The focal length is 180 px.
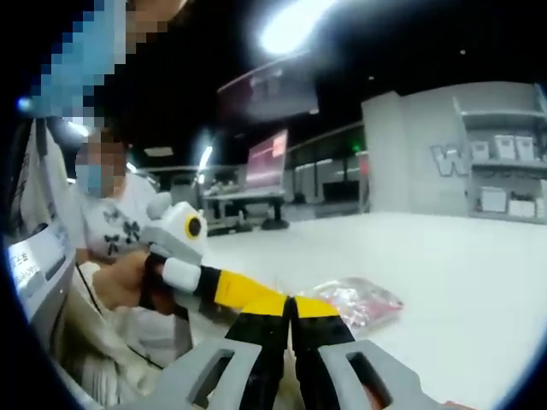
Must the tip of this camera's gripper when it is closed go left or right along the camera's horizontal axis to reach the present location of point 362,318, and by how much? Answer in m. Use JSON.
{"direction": "right", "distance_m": 0.056}

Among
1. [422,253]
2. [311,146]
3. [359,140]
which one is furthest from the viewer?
[311,146]

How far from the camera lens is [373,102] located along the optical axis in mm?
2617

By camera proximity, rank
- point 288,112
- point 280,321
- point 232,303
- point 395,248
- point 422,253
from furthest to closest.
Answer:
point 288,112
point 395,248
point 422,253
point 232,303
point 280,321

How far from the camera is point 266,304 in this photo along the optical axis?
94mm

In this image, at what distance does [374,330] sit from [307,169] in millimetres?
4813

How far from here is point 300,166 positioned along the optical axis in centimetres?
490.2

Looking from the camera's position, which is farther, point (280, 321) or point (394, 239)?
point (394, 239)

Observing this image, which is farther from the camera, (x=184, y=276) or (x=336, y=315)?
(x=184, y=276)

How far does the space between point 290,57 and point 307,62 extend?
112 mm

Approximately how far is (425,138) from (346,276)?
3116 mm

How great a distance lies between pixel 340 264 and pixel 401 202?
111.64 inches

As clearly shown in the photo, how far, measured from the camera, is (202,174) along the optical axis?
4468mm

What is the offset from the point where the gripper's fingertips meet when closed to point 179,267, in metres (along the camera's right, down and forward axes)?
(-0.102, -0.009, 0.004)

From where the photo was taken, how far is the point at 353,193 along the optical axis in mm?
3092

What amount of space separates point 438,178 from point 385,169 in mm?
970

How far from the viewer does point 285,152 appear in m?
0.694

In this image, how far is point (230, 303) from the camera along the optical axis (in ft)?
0.418

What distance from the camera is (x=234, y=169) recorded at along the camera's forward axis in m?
4.700

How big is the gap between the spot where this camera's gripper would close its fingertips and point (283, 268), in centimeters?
16.3

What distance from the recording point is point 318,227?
0.658m

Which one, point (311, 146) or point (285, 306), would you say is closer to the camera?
point (285, 306)

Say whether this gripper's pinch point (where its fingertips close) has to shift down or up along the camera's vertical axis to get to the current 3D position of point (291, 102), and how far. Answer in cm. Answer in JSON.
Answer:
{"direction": "up", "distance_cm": 51.9}

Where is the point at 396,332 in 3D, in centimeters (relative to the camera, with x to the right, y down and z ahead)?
(9.6, 10.3, 11.0)

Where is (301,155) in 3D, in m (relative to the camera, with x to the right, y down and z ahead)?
(0.452, -1.609, 4.830)

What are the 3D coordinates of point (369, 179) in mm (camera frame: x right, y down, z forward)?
(1499, -594, 2940)

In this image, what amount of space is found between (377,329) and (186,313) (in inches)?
7.40
